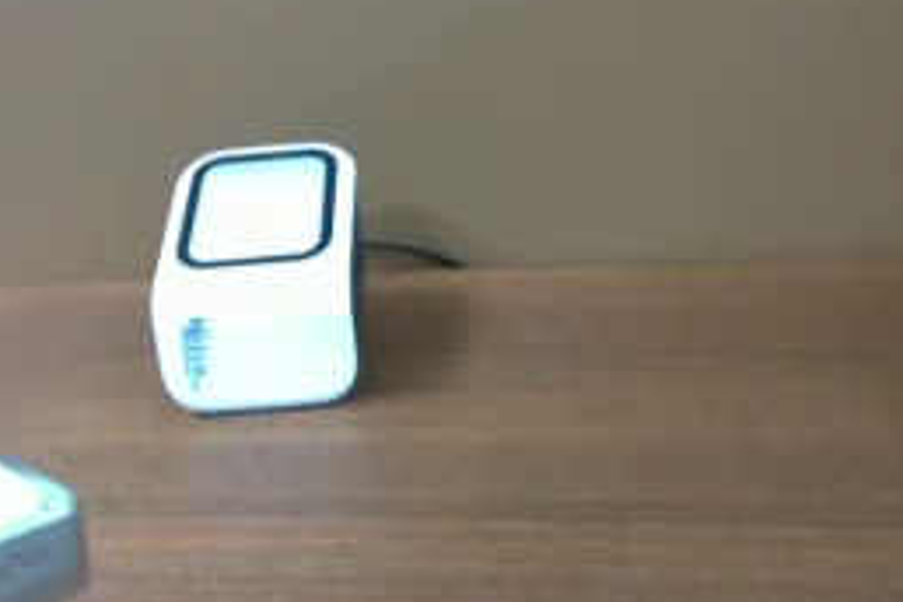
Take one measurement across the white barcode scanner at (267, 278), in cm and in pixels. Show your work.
Actual span ≈ 9.2 cm
Opposite edges: (155, 278), (358, 278)
Span in the image = 358 - 155 = 203 px
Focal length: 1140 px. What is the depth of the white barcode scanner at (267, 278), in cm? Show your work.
Depth = focal length × actual span / span in the image = 1140 × 9.2 / 203 = 51.7 cm
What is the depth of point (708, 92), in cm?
59.0
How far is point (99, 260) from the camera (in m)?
0.668
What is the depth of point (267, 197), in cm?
54.8
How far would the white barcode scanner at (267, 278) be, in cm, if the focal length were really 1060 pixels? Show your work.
Depth = focal length × actual span / span in the image = 1060 × 9.2 / 203 = 48.0 cm
